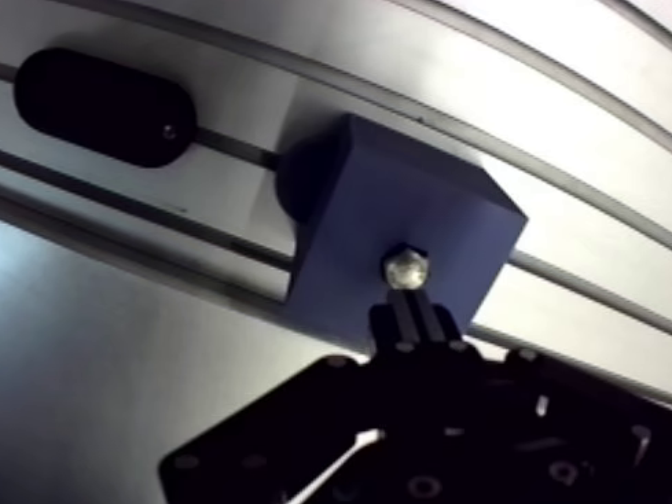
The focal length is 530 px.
**How far away does the blue block located at <366, 202> sit from the point where this was shot?**
It's 0.194 metres away.

**Compare the depth of the spot at pixel <390, 305> and the spot at pixel <447, 29>. Which is farther?**
The spot at pixel <447, 29> is the more distant one.

**From the camera's point of view, which is nearer: the spot at pixel <65, 359> or the spot at pixel <337, 66>?**
The spot at pixel <337, 66> sits closer.

**Estimate the camera's range to the spot at pixel <642, 257>.**
0.279 metres from the camera.

**What's the camera's distance to the spot at pixel <202, 43>?**
Around 0.235 metres.

